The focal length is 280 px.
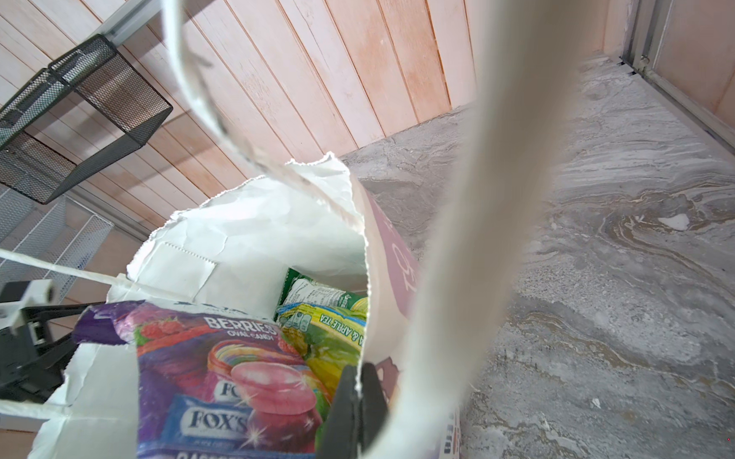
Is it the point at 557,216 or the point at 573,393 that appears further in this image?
the point at 557,216

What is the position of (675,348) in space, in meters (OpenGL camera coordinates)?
(0.264, -0.095, -0.253)

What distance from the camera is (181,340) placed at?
0.452 ft

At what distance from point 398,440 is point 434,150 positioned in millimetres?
493

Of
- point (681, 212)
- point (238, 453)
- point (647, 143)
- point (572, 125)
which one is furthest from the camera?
point (572, 125)

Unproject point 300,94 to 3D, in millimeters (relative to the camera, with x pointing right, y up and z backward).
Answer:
(-131, 247, -538)

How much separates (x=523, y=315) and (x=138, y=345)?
0.334 meters

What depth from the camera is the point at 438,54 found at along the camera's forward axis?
18.63 inches

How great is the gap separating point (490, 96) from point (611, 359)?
12.97 inches

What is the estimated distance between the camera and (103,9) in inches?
16.63

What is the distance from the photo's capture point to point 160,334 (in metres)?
0.136

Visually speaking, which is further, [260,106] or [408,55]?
[260,106]

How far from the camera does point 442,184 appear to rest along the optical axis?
18.28 inches

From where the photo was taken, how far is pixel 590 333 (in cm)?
28.2

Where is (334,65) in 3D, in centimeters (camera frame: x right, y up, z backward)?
(-5.9, 27.5, -49.6)

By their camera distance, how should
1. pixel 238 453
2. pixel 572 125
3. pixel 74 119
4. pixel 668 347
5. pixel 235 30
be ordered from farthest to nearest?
pixel 74 119, pixel 235 30, pixel 572 125, pixel 668 347, pixel 238 453

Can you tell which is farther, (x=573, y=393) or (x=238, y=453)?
(x=573, y=393)

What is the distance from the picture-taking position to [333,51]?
1.571 ft

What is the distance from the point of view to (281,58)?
1.611 ft

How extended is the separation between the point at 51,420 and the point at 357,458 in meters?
0.227

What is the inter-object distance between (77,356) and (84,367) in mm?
11

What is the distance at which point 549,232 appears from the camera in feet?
1.143

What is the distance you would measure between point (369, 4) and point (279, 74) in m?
0.196
